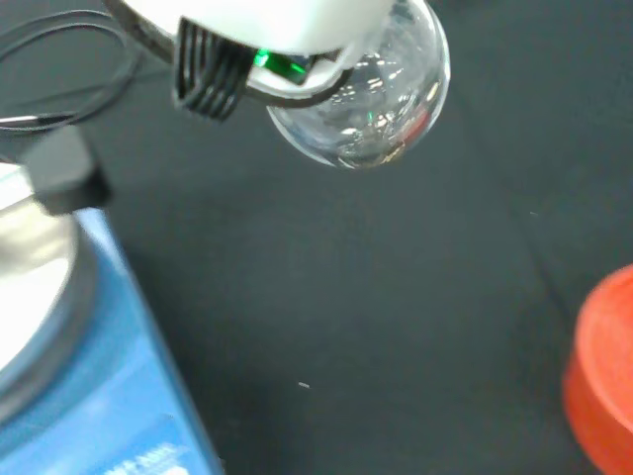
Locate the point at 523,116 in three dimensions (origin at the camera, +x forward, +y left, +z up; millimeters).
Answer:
(410, -138, 82)

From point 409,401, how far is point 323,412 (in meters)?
0.043

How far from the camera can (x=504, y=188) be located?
37.5 centimetres

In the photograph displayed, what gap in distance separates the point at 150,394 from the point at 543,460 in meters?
0.178

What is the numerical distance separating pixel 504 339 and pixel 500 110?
17.5 centimetres

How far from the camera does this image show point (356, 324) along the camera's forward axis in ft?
1.086

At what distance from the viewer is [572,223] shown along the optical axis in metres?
0.353

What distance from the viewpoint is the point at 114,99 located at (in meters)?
0.475

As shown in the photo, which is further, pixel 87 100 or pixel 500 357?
pixel 87 100

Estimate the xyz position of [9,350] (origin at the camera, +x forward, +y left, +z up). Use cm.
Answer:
(25.3, 12.9, -4.7)

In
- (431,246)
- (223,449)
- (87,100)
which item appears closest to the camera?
(223,449)

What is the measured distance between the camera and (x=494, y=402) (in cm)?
29.6

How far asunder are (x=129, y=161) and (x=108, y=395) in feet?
0.697

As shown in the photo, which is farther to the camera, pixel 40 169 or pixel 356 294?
pixel 356 294

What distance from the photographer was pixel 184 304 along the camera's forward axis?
35.3 centimetres

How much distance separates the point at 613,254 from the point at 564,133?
97mm

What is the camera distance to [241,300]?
1.146 feet

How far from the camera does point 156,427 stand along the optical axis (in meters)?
0.250

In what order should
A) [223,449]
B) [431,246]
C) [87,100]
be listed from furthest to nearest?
1. [87,100]
2. [431,246]
3. [223,449]

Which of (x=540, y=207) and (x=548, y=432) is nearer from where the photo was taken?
(x=548, y=432)

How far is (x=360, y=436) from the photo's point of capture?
294 mm

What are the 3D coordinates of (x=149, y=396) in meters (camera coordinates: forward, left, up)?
(0.259, 0.072, -0.067)

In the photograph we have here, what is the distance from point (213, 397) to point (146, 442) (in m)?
0.071
